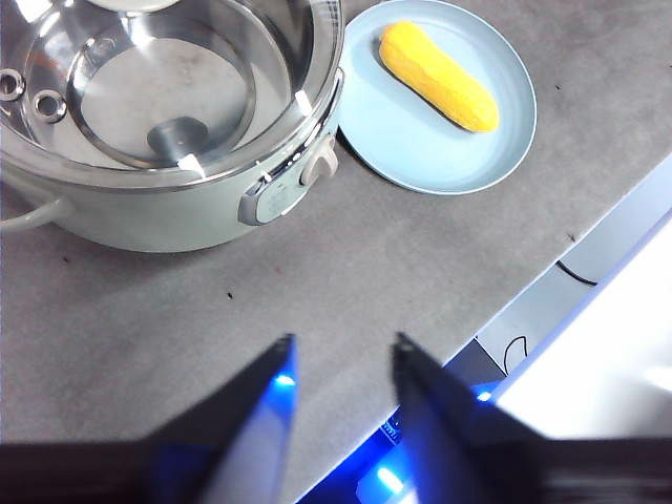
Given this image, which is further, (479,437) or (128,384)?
(128,384)

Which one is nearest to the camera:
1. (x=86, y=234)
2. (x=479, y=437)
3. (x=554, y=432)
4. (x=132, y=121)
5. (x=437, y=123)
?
(x=479, y=437)

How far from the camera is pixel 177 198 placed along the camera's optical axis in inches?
10.47

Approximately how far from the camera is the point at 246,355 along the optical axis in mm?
370

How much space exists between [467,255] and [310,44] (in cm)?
22.3

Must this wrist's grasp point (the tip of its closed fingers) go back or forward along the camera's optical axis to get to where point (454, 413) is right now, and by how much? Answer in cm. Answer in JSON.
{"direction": "back", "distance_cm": 4.6}

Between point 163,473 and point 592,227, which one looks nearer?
point 163,473

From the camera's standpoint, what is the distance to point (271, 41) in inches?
14.90

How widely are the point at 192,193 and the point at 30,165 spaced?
8.0 cm

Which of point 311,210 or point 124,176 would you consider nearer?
point 124,176

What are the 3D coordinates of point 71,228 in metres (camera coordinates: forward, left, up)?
(0.309, 0.175, 0.016)

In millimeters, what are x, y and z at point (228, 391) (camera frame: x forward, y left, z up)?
(96, 23, -28)

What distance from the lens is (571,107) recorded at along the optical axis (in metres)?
0.489

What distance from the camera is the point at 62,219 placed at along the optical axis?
0.293 m

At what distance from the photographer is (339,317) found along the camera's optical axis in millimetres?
391

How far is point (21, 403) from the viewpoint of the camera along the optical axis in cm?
33.4

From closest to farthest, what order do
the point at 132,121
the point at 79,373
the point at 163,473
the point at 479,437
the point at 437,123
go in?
the point at 163,473 → the point at 479,437 → the point at 79,373 → the point at 132,121 → the point at 437,123

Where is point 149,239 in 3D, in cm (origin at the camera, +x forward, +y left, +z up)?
(31.8, 12.9, 0.8)

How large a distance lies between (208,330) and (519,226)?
29.0 cm

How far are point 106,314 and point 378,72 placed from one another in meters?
0.314

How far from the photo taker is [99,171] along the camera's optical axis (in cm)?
25.0

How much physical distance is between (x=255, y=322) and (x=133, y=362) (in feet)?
0.302

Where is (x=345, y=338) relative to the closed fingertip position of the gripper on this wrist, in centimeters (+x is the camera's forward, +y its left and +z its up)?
(25.5, -0.2, -4.3)

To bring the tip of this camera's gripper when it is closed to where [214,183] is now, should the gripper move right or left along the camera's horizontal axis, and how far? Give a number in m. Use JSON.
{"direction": "left", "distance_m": 0.072}

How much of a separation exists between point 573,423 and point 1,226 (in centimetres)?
43.2

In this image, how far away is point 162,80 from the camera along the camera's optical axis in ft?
1.258

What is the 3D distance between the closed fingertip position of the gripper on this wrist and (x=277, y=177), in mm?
182
